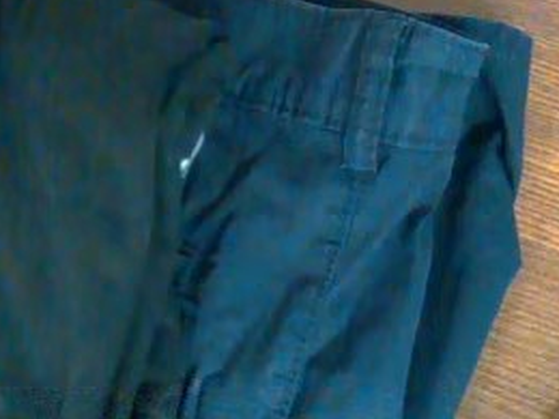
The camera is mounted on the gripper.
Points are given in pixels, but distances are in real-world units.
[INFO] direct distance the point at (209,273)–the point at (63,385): 5.5cm
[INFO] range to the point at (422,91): 21.5cm
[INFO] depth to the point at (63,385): 20.7cm
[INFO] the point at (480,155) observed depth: 24.3cm
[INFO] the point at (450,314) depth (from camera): 23.3cm
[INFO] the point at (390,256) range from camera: 22.5cm
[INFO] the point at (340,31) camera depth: 22.5cm
